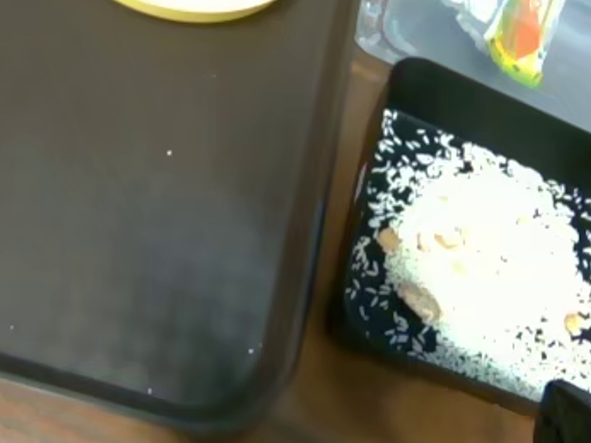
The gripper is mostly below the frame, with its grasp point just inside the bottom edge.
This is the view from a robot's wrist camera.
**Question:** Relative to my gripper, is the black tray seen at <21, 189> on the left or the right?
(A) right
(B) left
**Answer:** B

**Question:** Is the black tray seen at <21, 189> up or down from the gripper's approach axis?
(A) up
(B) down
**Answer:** B

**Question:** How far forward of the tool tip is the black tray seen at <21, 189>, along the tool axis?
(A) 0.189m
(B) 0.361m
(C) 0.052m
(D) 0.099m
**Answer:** A

